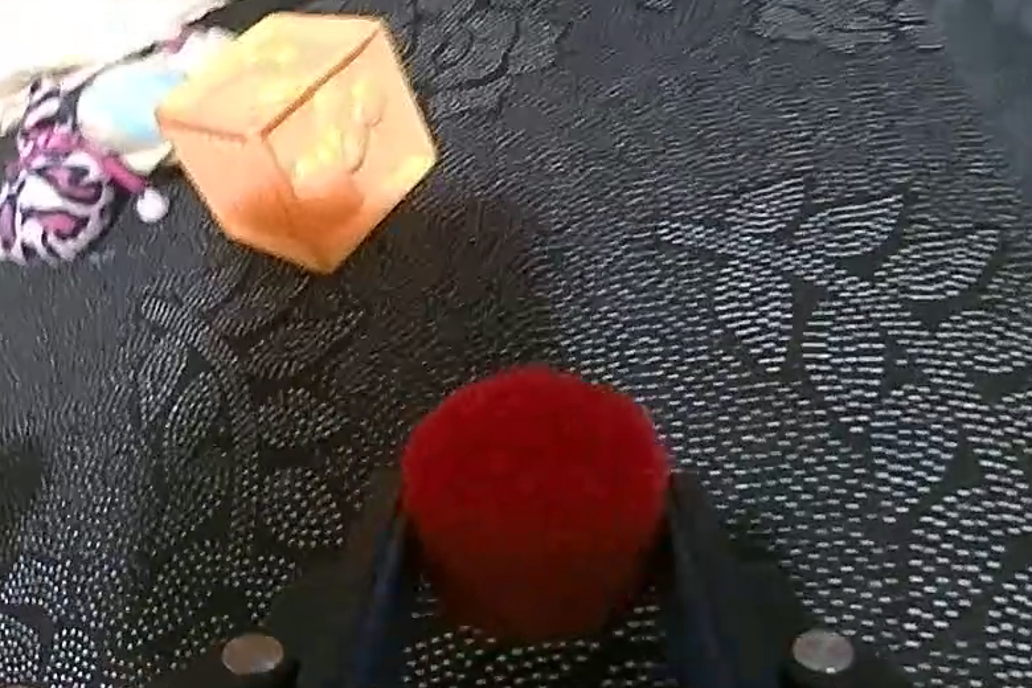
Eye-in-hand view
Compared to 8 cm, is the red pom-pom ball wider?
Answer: Nope.
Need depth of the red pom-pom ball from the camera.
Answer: 11.0 cm.
